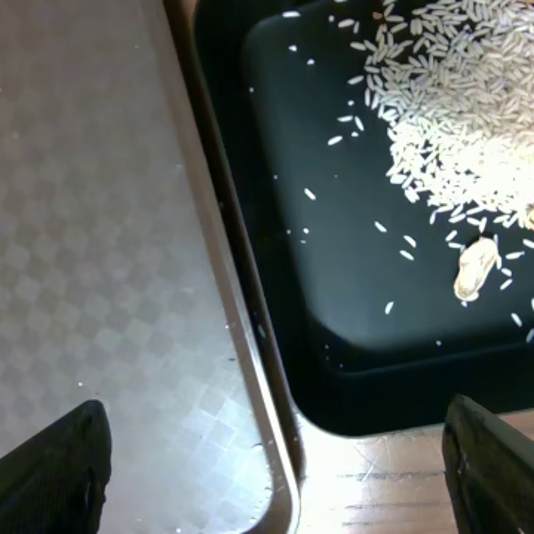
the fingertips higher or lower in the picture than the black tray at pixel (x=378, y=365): lower
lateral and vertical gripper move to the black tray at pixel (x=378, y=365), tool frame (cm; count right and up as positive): +5.2, -6.6
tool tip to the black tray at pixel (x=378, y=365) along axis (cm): 11.4
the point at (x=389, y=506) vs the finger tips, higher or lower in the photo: lower
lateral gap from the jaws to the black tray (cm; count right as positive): +5.2
